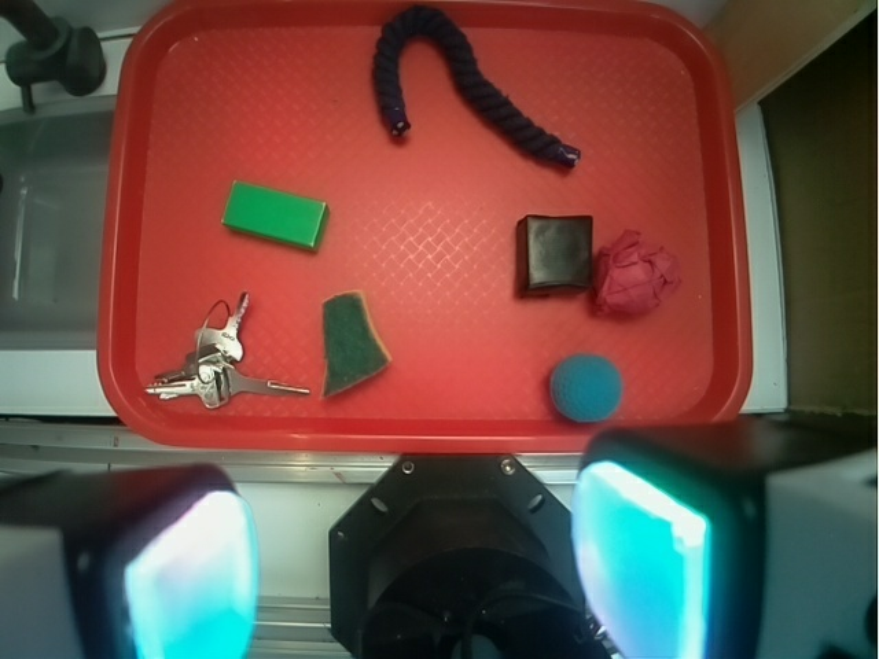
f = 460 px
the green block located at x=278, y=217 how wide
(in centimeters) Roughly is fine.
3 centimeters
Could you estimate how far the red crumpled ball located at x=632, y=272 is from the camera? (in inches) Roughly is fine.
11 inches
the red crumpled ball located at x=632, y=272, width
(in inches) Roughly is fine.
2 inches
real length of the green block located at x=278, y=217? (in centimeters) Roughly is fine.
7 centimeters
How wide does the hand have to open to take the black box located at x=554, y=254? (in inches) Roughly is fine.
2 inches
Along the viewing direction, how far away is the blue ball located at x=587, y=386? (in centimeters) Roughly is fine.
28 centimeters
